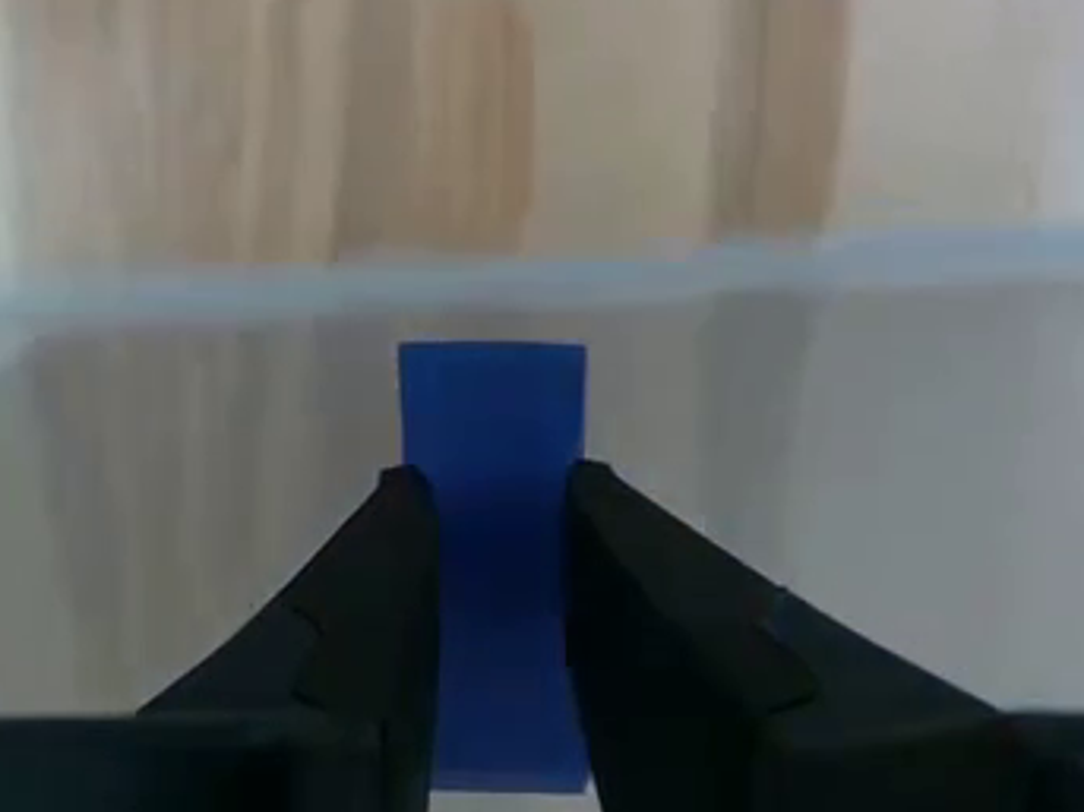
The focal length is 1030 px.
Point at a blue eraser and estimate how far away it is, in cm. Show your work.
Position in the image: (491, 390)
Opposite edges: (493, 342), (493, 791)
Span in pixels = 791 − 342 = 449 px
Physical span ≈ 4.3 cm
Distance = focal length × physical span ÷ span in pixels = 1030 × 4.3 ÷ 449 = 9.9 cm
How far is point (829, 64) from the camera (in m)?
0.12
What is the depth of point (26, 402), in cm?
11.5
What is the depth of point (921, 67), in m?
0.12
